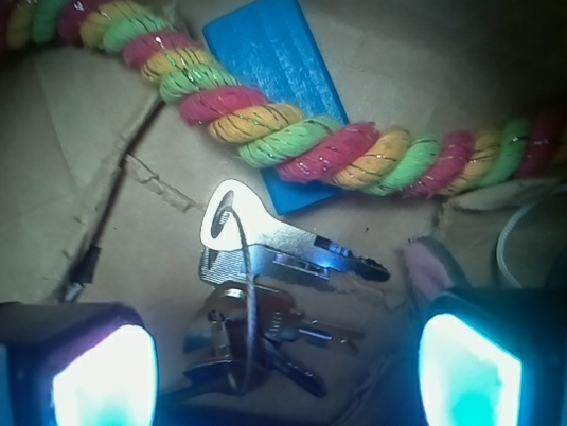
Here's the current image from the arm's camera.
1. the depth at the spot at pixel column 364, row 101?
~4.4 inches.
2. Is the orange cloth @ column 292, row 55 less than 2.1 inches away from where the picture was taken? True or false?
Not in the image.
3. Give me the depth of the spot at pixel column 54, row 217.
~4.6 inches.
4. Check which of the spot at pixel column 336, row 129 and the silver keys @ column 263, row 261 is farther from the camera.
The silver keys @ column 263, row 261.
